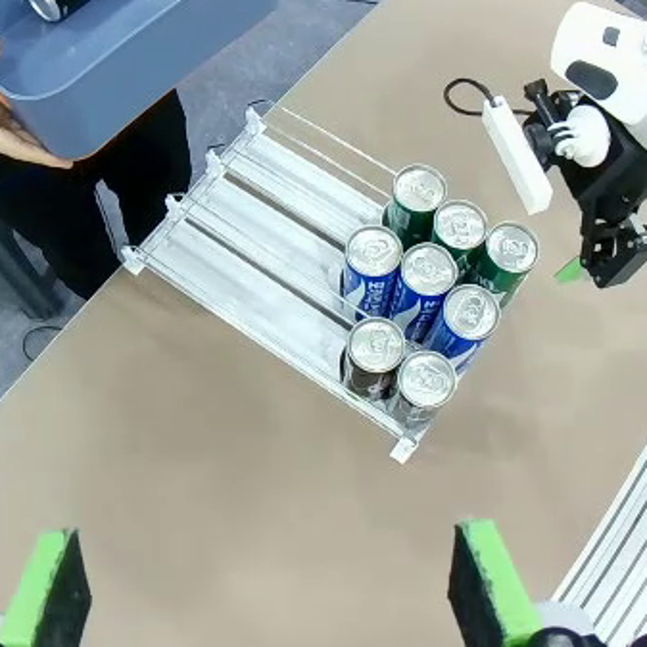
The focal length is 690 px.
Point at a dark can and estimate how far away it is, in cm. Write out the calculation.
Position in the image: (375, 338)
Edge pixels: (347, 350), (398, 365)
Span in the image = sqrt((398 - 347)^2 + (365 - 350)^2) = 53 px
Actual span ≈ 4.7 cm
Distance = focal length * actual span / span in the image = 690 * 4.7 / 53 = 61.2 cm
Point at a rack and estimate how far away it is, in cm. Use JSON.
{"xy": [252, 242], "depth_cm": 77.4}
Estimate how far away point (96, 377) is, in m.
0.73
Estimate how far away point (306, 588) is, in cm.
65.2
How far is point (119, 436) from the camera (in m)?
0.71
